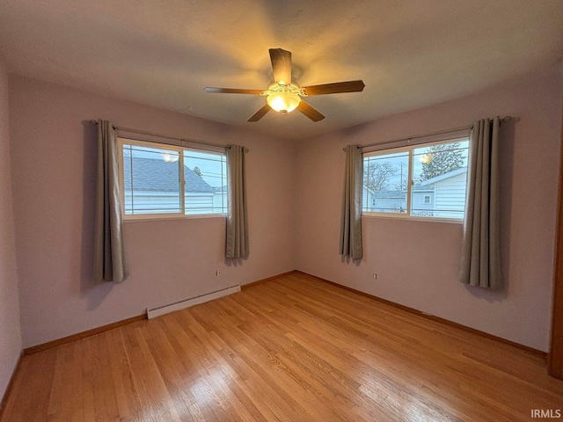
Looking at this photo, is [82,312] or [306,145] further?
[306,145]

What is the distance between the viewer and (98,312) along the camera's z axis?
2.42 m

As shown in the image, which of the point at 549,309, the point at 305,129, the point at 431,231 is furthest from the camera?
the point at 305,129

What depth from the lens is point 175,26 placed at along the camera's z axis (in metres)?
1.44

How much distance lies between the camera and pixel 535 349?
2.09 meters

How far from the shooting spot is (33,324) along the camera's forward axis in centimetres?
209

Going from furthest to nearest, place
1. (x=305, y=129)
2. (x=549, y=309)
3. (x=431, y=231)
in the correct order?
(x=305, y=129) → (x=431, y=231) → (x=549, y=309)

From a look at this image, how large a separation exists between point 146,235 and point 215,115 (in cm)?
174

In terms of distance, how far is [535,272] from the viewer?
209 cm

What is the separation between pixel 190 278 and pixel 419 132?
3502 mm

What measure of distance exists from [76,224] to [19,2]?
5.77 feet

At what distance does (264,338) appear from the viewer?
2346mm

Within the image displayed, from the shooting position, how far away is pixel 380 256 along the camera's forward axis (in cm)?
320

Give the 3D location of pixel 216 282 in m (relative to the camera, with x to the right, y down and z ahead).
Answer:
(-0.96, 1.06, 3.35)

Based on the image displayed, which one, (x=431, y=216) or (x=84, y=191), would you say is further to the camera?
(x=431, y=216)

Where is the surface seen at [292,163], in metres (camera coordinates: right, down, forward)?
(0.21, -0.91, 4.29)

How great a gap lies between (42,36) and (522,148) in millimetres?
3954

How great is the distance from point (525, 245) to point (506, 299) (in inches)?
22.2

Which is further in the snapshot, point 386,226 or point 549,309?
point 386,226

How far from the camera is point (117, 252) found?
2340 millimetres

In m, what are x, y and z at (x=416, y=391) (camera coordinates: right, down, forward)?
(1.00, 1.34, 1.67)

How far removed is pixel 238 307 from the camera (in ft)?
9.96

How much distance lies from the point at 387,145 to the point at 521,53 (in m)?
1.47
